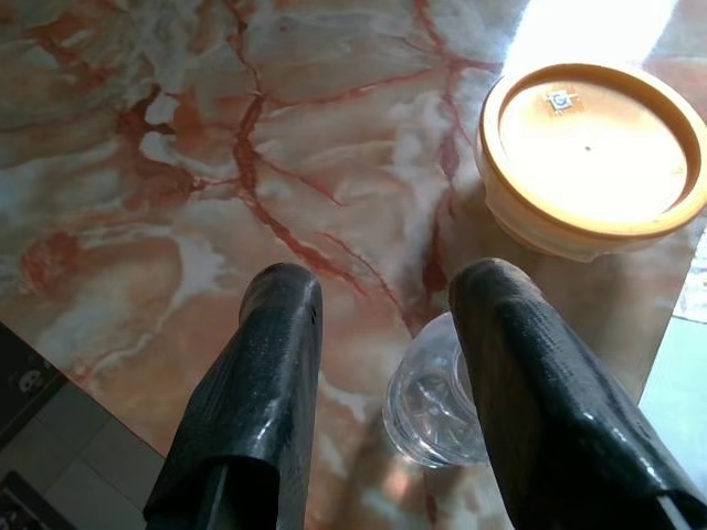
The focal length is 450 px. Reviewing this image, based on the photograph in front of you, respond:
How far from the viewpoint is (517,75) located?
261 mm

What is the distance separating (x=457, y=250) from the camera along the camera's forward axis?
0.278 m

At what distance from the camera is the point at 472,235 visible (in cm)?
28.3

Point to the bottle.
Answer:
[435, 402]

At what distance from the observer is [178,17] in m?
0.372

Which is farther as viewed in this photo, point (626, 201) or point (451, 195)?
point (451, 195)

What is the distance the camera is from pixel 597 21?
0.375m

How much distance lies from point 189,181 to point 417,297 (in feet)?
0.556

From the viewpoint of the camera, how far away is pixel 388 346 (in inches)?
9.93

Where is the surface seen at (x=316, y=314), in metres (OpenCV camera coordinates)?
(-0.008, 0.010, 0.090)

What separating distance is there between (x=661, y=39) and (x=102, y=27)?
1.510ft

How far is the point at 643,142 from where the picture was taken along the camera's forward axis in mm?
252

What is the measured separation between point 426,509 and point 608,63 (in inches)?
10.71

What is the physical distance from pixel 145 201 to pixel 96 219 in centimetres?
3.2

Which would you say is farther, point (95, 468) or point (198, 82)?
point (95, 468)

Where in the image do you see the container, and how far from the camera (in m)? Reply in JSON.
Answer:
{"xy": [591, 155], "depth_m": 0.249}

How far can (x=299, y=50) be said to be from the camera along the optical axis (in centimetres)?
35.5

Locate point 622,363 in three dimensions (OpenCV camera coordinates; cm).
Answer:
(14.9, 5.5, 25.1)
